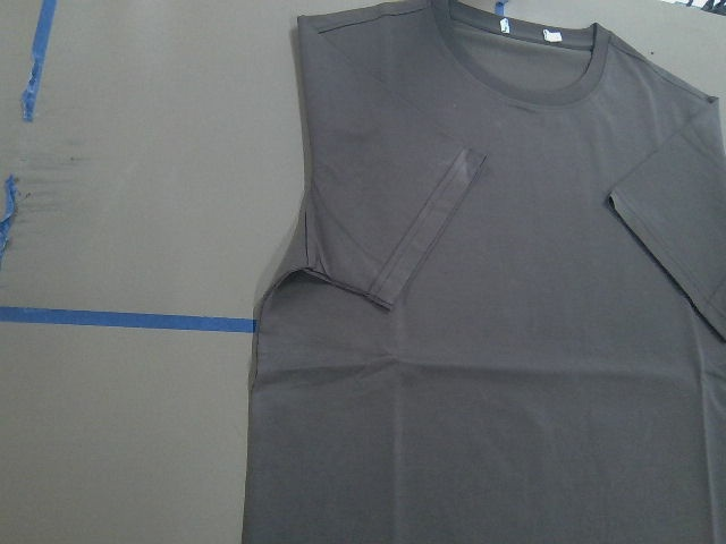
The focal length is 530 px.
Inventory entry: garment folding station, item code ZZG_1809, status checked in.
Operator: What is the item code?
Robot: ZZG_1809
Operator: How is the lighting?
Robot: Fairly dim and even
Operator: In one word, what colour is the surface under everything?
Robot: Beige
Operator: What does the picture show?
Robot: A dark grey short-sleeved T-shirt lies spread out with its sleeves folded inward on a pale surface marked with blue tape.
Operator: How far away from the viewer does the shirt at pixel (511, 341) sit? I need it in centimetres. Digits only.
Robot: 43.1
